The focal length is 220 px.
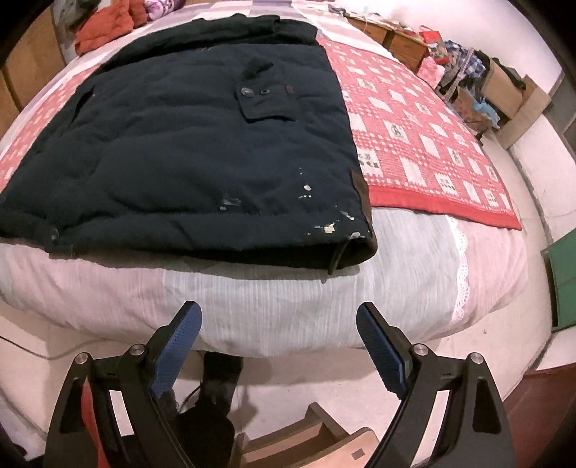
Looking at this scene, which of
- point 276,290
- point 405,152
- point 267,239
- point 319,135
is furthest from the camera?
point 405,152

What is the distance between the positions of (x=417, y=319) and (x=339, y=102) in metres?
0.282

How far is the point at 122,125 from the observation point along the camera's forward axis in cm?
18.9

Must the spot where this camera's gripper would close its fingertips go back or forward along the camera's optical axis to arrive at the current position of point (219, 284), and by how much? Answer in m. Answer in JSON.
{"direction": "forward", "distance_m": 0.031}

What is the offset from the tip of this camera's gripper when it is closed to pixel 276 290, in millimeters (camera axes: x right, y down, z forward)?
(-6, 1, 38)

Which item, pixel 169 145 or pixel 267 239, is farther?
pixel 169 145

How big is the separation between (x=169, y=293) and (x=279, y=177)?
0.126m

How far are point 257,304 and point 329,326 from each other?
64 mm

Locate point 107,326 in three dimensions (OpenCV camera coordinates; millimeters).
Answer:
(-163, 79, 146)

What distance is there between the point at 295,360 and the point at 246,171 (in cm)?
58.1

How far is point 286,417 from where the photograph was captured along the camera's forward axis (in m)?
0.502

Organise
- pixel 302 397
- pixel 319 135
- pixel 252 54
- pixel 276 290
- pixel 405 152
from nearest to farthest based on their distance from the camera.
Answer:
pixel 276 290 < pixel 319 135 < pixel 405 152 < pixel 252 54 < pixel 302 397

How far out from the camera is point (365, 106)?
291mm

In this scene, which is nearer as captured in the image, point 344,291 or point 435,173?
point 344,291

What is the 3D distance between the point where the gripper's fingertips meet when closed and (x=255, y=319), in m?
0.049

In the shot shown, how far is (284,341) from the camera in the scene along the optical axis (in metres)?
0.172

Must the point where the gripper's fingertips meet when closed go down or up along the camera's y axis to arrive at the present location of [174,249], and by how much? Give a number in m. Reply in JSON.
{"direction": "up", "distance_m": 0.031}

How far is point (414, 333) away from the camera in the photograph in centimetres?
19.5

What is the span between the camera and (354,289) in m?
0.176

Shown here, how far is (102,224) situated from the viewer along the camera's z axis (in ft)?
0.468

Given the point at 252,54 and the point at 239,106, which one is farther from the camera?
the point at 252,54

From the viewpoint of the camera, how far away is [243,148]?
184 mm

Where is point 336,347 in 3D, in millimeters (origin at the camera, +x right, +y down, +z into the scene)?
(50, 98, 185)

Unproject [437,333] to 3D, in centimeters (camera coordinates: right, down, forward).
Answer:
(19.8, 11.8, 21.4)

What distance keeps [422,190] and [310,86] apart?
0.211 metres

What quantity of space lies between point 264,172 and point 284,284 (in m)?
0.090

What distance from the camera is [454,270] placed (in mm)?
202
